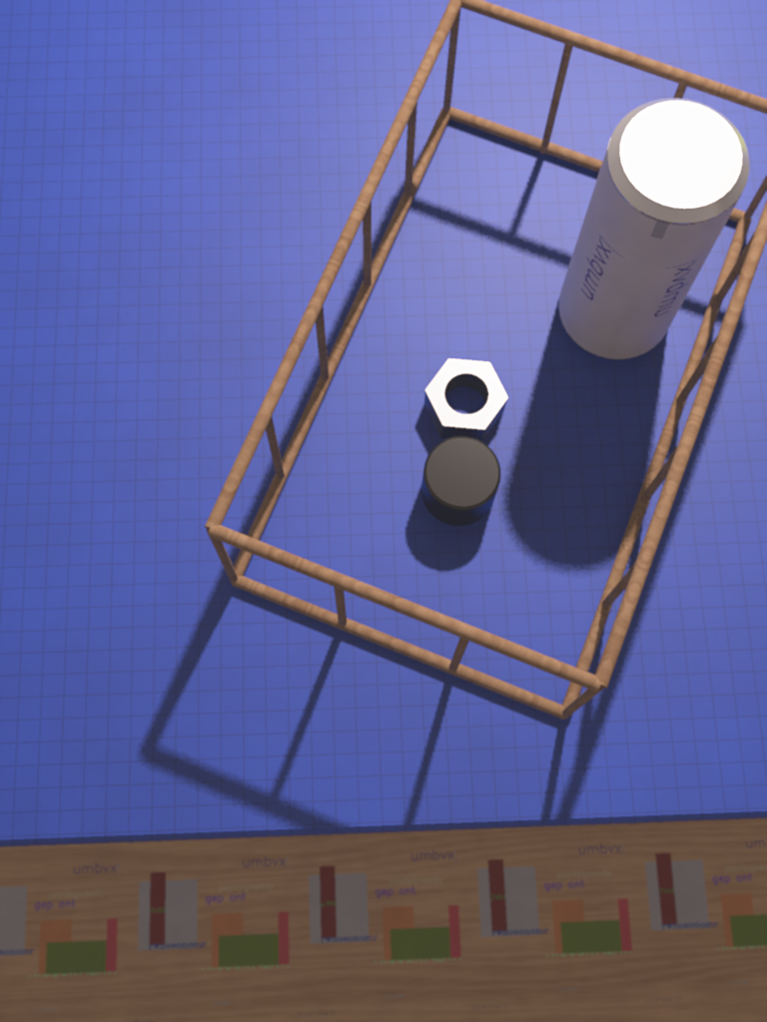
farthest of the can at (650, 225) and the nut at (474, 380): The nut
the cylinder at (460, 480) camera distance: 53.6 cm
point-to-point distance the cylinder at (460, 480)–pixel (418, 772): 12.6 cm
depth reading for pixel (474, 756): 53.1 cm
